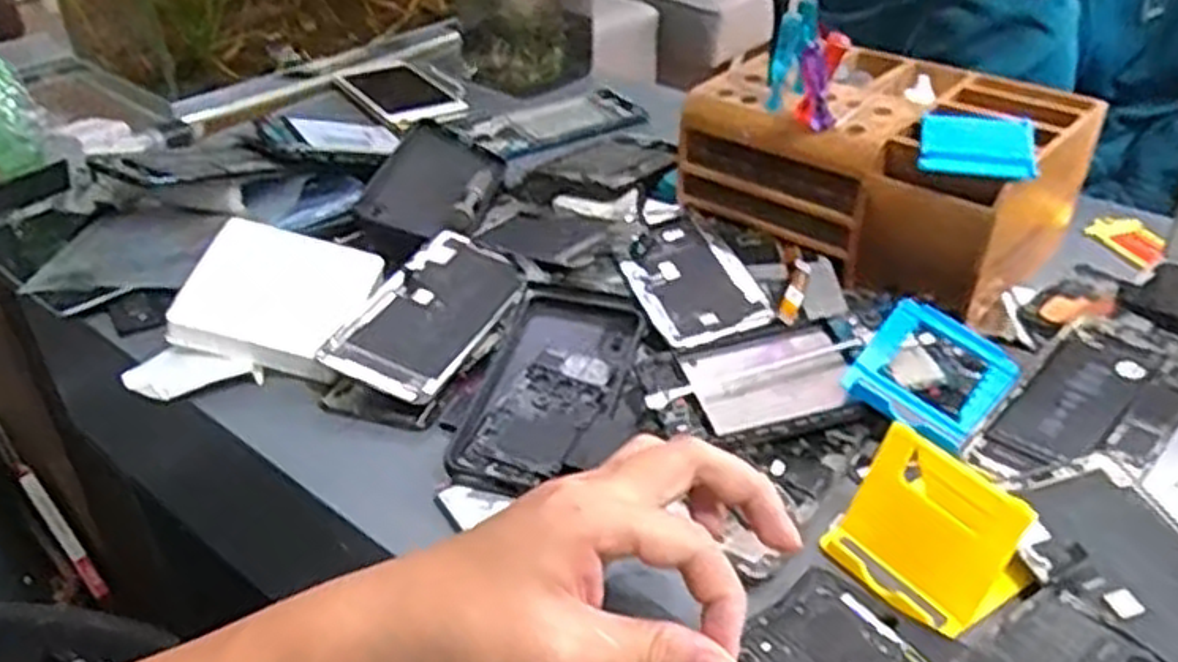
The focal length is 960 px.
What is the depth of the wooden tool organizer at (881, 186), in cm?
61.6
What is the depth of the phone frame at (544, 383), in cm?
52.5
